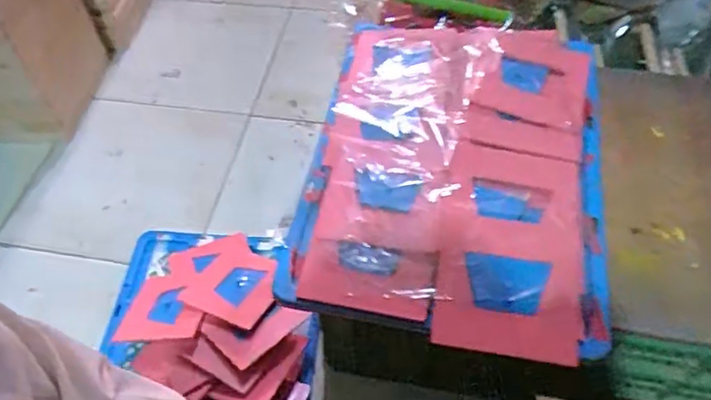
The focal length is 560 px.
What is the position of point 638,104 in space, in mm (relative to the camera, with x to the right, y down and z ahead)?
(386, -131, 785)

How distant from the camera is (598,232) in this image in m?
0.654

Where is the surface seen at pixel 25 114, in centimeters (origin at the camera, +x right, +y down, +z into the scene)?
(-67.5, -17.5, 111.5)

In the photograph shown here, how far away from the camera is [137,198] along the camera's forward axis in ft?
3.689

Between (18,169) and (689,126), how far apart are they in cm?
128.9

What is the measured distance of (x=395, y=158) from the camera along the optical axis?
0.692 m

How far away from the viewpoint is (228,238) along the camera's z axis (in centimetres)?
104.5

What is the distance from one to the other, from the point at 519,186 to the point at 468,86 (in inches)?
6.35

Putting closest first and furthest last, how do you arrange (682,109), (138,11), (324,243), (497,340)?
(497,340) → (324,243) → (682,109) → (138,11)

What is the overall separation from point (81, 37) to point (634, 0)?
1287mm

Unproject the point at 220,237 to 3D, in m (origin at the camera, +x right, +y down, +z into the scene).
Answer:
(-0.253, 0.071, 1.050)

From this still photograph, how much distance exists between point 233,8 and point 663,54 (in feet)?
3.458

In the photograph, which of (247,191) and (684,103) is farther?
(247,191)

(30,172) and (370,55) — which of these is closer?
(370,55)

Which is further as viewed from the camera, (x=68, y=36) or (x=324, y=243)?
(x=68, y=36)

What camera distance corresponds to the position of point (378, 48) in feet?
2.760

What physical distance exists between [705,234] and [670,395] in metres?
0.212

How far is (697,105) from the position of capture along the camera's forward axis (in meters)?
0.789

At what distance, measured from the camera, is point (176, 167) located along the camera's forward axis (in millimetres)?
1149

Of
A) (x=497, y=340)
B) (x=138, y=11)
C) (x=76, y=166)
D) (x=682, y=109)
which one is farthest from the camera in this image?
(x=138, y=11)

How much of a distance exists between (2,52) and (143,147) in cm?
32.6

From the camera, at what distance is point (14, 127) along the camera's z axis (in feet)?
3.751

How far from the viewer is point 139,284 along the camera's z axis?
3.248 feet
